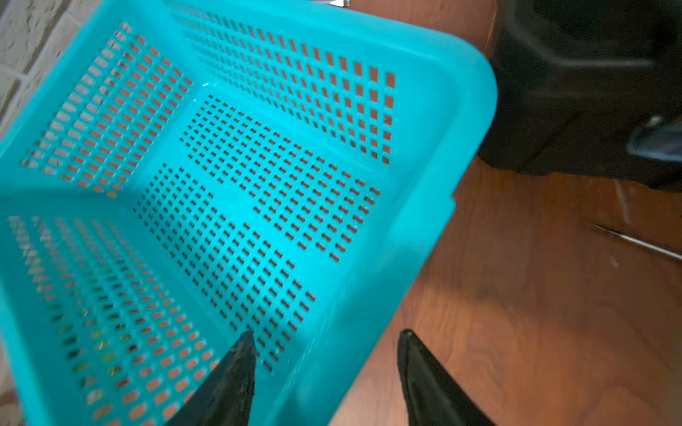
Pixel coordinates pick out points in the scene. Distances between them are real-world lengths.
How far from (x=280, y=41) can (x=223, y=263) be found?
0.17 meters

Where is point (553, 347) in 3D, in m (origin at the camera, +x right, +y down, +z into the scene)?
(0.135, 0.078, 0.146)

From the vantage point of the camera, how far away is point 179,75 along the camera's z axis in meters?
0.27

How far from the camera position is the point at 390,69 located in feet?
0.40

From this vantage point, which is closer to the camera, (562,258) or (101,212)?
(562,258)

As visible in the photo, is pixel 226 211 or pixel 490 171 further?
pixel 226 211

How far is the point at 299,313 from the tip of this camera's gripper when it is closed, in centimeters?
10.2

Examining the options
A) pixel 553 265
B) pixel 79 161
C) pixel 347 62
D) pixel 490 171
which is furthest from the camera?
pixel 79 161

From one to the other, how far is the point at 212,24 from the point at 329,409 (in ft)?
0.82

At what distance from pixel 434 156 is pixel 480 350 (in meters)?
0.13

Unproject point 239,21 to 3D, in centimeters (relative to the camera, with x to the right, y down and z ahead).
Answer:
(-6.5, -12.4, 16.7)

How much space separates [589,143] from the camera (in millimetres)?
112

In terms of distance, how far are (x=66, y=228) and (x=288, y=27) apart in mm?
247

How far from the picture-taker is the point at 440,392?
65 mm

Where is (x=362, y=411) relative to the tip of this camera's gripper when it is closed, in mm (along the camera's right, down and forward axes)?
(20, 80, 71)

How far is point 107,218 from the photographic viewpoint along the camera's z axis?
0.811ft

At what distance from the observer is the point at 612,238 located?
15.0 cm

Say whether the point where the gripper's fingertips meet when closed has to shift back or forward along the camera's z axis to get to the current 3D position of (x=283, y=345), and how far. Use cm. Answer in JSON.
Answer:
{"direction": "forward", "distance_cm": 9.2}

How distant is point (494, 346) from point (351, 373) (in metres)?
0.12

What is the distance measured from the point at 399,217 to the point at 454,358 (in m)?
0.12

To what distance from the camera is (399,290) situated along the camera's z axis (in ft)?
0.29

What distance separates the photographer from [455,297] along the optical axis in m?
0.17

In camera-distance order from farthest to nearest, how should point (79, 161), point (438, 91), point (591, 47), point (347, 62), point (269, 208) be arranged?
point (79, 161)
point (269, 208)
point (347, 62)
point (438, 91)
point (591, 47)

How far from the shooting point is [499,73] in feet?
0.33

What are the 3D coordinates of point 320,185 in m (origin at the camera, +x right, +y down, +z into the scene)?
(-0.011, -0.021, 0.211)

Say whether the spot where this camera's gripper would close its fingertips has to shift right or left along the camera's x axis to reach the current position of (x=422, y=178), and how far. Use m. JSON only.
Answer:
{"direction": "right", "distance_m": 0.036}

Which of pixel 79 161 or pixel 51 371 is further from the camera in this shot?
pixel 79 161
